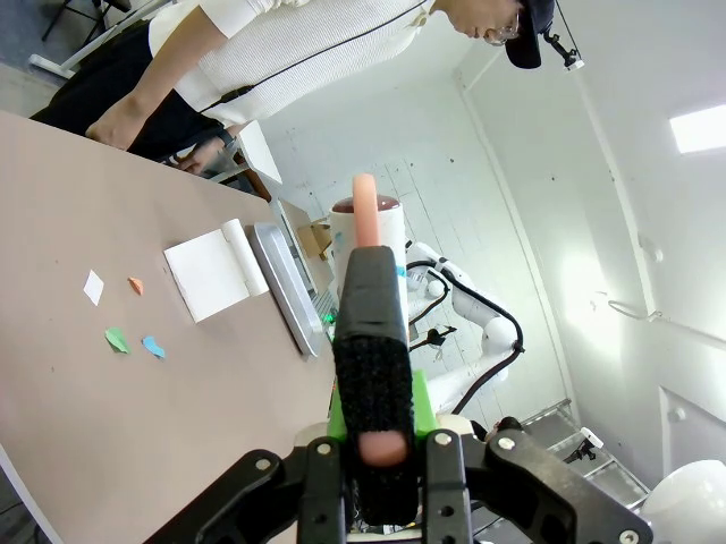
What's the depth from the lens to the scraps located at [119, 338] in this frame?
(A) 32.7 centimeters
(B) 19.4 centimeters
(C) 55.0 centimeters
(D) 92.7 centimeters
A
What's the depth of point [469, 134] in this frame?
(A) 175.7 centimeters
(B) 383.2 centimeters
B
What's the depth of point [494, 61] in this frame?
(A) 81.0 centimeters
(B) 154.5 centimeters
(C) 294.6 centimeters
C
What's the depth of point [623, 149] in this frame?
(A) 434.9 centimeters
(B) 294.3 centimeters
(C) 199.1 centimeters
C
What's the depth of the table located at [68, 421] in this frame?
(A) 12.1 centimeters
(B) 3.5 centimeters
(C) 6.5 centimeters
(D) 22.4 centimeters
D
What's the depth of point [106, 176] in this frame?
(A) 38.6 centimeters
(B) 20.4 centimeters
A
